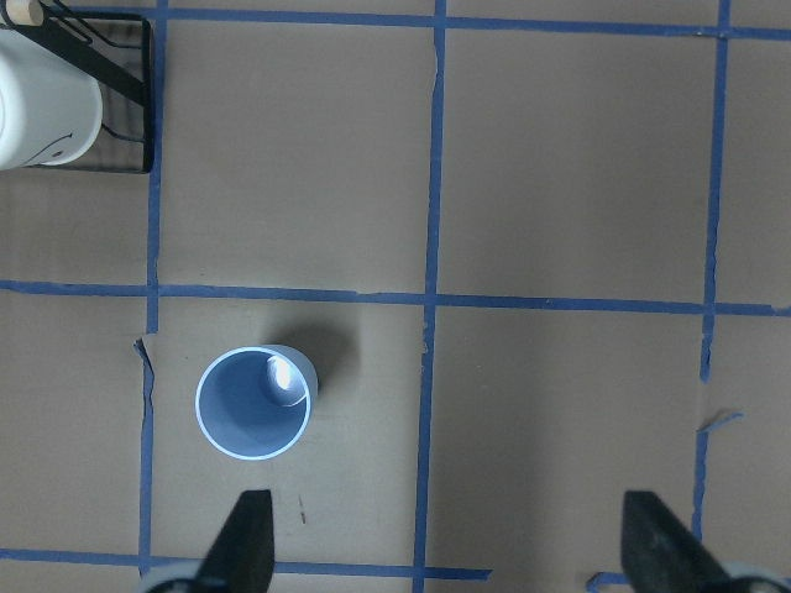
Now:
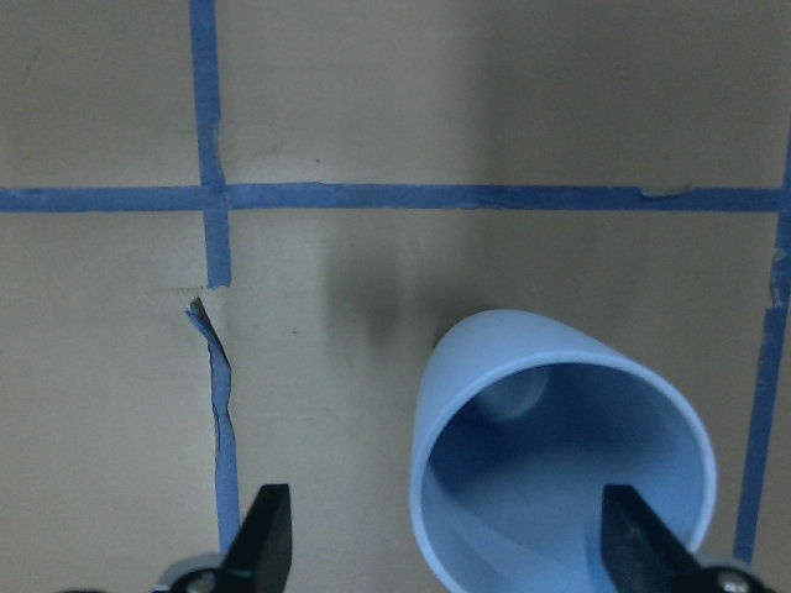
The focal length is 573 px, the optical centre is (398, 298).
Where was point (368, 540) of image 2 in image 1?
[220, 472]
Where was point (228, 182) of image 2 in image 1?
[159, 283]
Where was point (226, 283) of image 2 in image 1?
[155, 332]
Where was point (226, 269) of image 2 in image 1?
[156, 325]
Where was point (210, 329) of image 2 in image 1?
[145, 354]
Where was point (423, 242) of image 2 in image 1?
[251, 314]
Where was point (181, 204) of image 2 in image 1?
[136, 293]
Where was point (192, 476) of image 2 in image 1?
[129, 432]
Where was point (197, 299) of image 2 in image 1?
[140, 339]
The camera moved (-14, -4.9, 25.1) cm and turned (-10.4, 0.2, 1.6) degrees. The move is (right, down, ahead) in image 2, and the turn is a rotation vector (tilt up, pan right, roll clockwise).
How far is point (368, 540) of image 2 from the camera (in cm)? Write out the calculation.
Match in image 1: (220, 472)
Lens distortion: small
Without the rotation = (220, 472) rotated by (10.4, -0.2, -1.6) degrees = (228, 368)
Shift in y = 368 - 540 = -172 px
Pixels from centre = 368 - 298 = 70 px
Depth = (focal length * move down - pixels from centre * move ahead) / shift = (573 * (-4.9) - 70 * 25.1) / (-172) = (-2807.7 - 1757) / (-172) = -4564.7 / (-172) = 26.5 cm
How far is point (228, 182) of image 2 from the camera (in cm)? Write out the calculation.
Match in image 1: (159, 283)
Lens distortion: small
Without the rotation = (159, 283) rotated by (10.4, -0.2, -1.6) degrees = (150, 184)
Shift in x = 150 - 228 = -78 px
Pixels from centre = 150 - 398 = -248 px
Depth = (focal length * move right - pixels from centre * move ahead) / shift = (573 * (-14) - (-248) * 25.1) / (-78) = (-8022 - (-6224.8)) / (-78) = -1797.2 / (-78) = 23.0 cm
